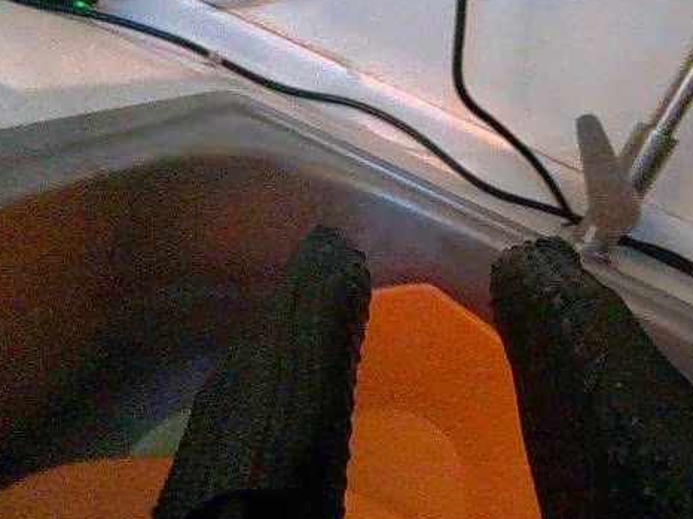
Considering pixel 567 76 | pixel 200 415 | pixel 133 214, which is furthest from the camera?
pixel 567 76

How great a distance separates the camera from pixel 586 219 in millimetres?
357

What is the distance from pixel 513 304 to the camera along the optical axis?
0.294ft

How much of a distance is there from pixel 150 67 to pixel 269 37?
96 millimetres

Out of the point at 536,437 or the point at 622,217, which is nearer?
the point at 536,437

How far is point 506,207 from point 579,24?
13.3 cm

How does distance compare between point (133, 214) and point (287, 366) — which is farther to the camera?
point (133, 214)

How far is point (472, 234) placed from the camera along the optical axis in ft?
1.155

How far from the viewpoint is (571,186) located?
407mm

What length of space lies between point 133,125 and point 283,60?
169 millimetres

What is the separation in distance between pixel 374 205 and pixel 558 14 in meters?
0.185

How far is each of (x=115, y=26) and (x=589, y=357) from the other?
1.474 feet

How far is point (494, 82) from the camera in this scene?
16.22 inches

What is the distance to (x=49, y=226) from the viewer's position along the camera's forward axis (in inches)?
9.13

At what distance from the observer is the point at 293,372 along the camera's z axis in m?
0.068

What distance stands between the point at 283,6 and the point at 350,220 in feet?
0.606

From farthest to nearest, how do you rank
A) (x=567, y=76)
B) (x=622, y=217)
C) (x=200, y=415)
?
(x=567, y=76), (x=622, y=217), (x=200, y=415)

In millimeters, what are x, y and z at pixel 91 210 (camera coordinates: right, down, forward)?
(-104, -21, 252)

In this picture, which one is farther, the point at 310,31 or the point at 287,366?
the point at 310,31

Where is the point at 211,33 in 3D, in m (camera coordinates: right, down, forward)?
(-0.099, -0.168, 0.438)

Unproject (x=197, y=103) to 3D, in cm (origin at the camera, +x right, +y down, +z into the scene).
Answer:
(-8.8, -9.3, 35.4)

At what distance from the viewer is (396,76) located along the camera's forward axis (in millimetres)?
430

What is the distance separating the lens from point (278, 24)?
0.437 m
